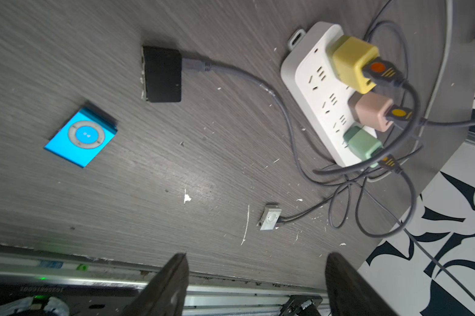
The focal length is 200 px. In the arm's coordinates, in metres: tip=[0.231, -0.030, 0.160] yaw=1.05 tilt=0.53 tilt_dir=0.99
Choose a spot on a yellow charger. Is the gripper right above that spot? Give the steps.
Yellow charger: pixel (356, 52)
Spot straight below the gripper: (179, 140)
Gap right in the image ≈ 0.154 m
Gap up in the image ≈ 0.075 m
Image right, in the arm's axes = (cos(yaw), sin(yaw)) = (cos(1.05), sin(1.05)) = (0.498, 0.867)
Image up, in the arm's axes = (-sin(yaw), cos(yaw)) = (-0.867, 0.498)
Move = gap right × image right + gap up × image up = 0.154 × (0.498, 0.867) + 0.075 × (-0.867, 0.498) = (0.012, 0.171) m
Goal = tip + move = (0.231, -0.030) + (0.012, 0.171) = (0.243, 0.141) m
Length of the move = √(0.012² + 0.171²) = 0.171 m
Lined up (within 0.02 m)? 0.171 ≥ 0.02, so no
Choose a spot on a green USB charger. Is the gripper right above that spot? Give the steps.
Green USB charger: pixel (364, 145)
Spot straight below the gripper: (179, 140)
Gap right in the image ≈ 0.219 m
Gap up in the image ≈ -0.034 m
Image right, in the arm's axes = (cos(yaw), sin(yaw)) = (cos(1.05), sin(1.05)) = (0.498, 0.867)
Image up, in the arm's axes = (-sin(yaw), cos(yaw)) = (-0.867, 0.498)
Move = gap right × image right + gap up × image up = 0.219 × (0.498, 0.867) + (-0.034) × (-0.867, 0.498) = (0.139, 0.173) m
Goal = tip + move = (0.231, -0.030) + (0.139, 0.173) = (0.370, 0.143) m
Length of the move = √(0.139² + 0.173²) = 0.222 m
Lined up (within 0.02 m)? 0.222 ≥ 0.02, so no
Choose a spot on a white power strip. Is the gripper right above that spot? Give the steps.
White power strip: pixel (322, 95)
Spot straight below the gripper: (179, 140)
Gap right in the image ≈ 0.162 m
Gap up in the image ≈ 0.029 m
Image right, in the arm's axes = (cos(yaw), sin(yaw)) = (cos(1.05), sin(1.05)) = (0.498, 0.867)
Image up, in the arm's axes = (-sin(yaw), cos(yaw)) = (-0.867, 0.498)
Move = gap right × image right + gap up × image up = 0.162 × (0.498, 0.867) + 0.029 × (-0.867, 0.498) = (0.056, 0.155) m
Goal = tip + move = (0.231, -0.030) + (0.056, 0.155) = (0.287, 0.125) m
Length of the move = √(0.056² + 0.155²) = 0.165 m
Lined up (within 0.02 m)? 0.165 ≥ 0.02, so no
